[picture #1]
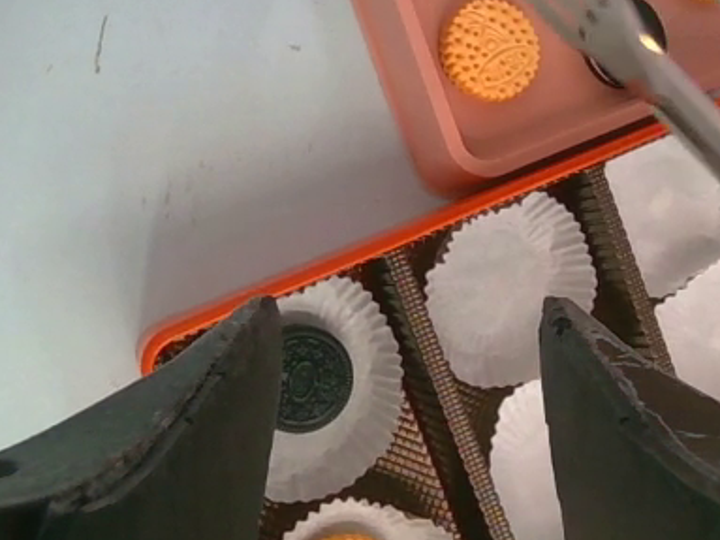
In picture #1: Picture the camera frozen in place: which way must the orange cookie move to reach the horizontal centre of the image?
left
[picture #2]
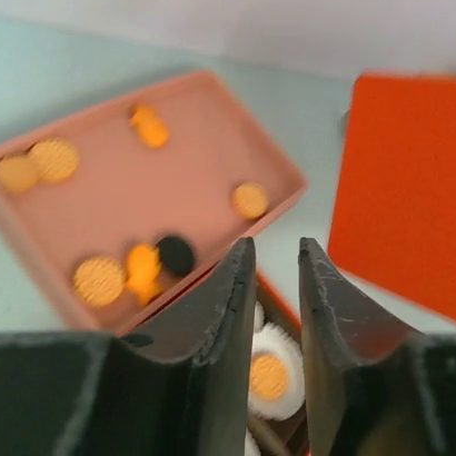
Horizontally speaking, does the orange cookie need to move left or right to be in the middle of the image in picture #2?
right
